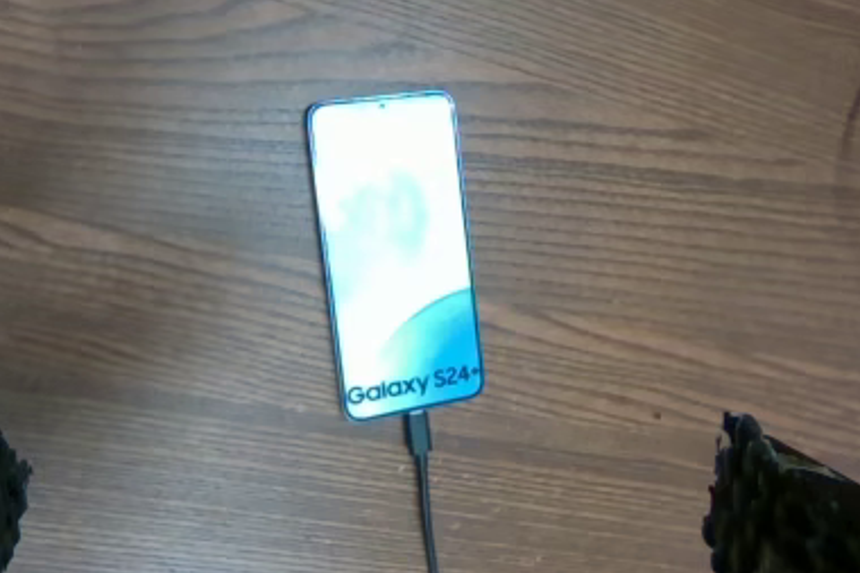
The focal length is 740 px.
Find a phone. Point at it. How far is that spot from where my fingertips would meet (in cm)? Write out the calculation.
Where the fingertips would meet: at (365, 465), depth ≈ 9.5 cm
Phone: at (383, 137), depth ≈ 36.0 cm
Ahead = object depth − fingertip depth = 36.0 − 9.5 = 26.5 cm
Right of the fingertips ≈ 0.6 cm
Down from the fingertips ≈ -6.7 cm
Total distance = √(ahead² + right² + down²) = √(26.5² + 0.6² + (-6.7)²) = 27.3 cm
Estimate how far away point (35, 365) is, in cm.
32.8
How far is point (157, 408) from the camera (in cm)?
34.3
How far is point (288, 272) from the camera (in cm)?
35.9
